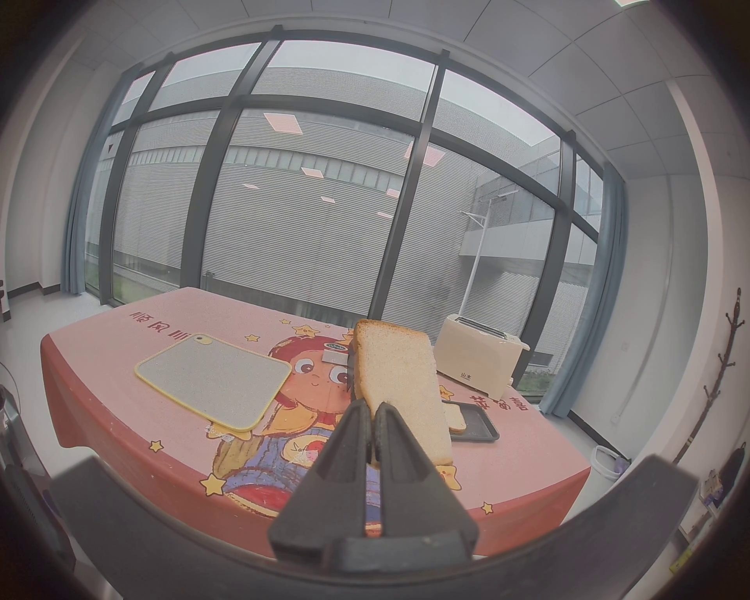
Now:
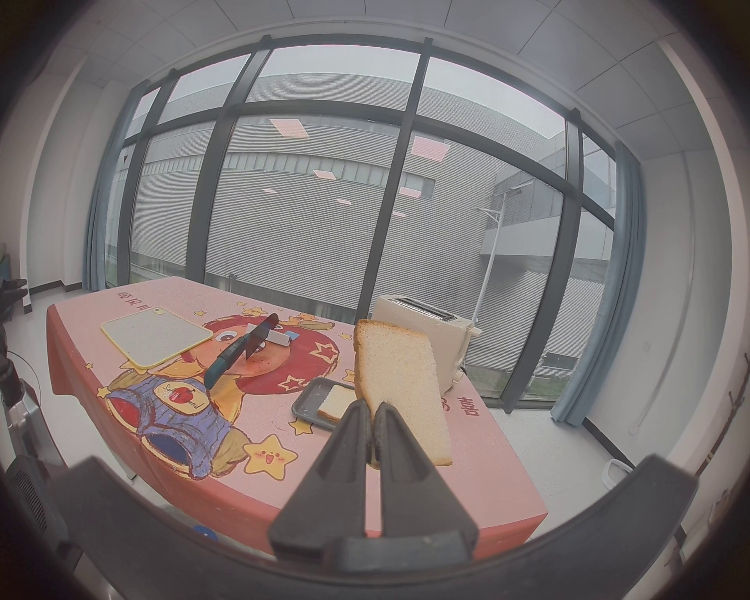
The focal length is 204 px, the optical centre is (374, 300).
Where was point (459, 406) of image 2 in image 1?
[513, 404]
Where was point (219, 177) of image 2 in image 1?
[219, 173]
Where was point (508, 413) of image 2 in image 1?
hidden
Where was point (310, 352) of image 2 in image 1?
hidden
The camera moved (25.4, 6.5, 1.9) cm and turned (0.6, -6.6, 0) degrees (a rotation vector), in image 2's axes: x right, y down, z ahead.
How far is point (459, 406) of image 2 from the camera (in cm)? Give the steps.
Same point in image 1: (513, 404)
Lens distortion: too large to triangulate
Estimated depth ~ 38.7 cm
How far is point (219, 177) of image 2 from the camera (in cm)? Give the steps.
Same point in image 1: (219, 173)
Lens distortion: too large to triangulate
Estimated depth ~ 130.1 cm
